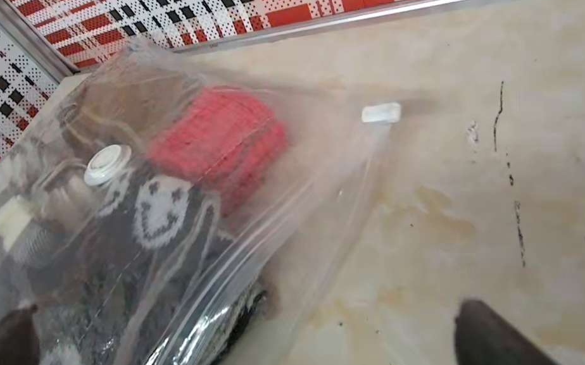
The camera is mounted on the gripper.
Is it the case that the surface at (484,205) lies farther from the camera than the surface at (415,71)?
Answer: No
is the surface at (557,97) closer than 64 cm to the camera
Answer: Yes
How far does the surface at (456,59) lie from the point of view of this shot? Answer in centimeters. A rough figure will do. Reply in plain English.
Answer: The surface at (456,59) has a depth from the camera of 41 cm.
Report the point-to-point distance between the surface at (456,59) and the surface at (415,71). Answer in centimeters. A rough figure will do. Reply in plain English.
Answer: As the crow flies, the surface at (456,59) to the surface at (415,71) is 4 cm.
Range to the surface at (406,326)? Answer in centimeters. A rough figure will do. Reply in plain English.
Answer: From the viewpoint of this photo, the surface at (406,326) is 30 cm away.
